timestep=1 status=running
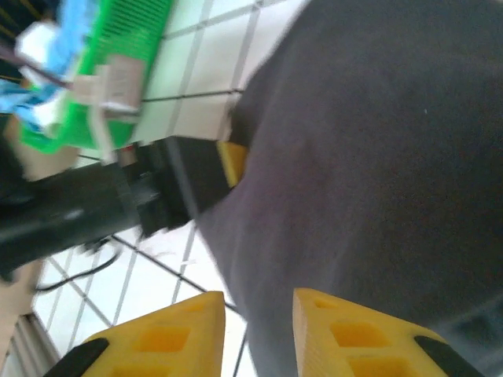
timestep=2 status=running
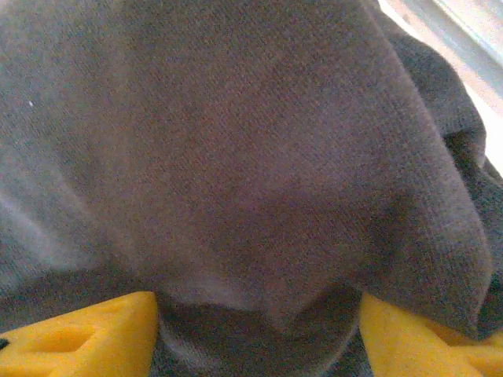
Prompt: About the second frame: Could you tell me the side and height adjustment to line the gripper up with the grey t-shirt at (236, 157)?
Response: In the wrist camera view, aligning the jaws with the grey t-shirt at (236, 157) takes a move of 0.2 inches left and 1.8 inches up.

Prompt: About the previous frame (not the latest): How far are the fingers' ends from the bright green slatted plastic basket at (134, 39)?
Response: The bright green slatted plastic basket at (134, 39) lies roughly 17.4 inches from the fingertips.

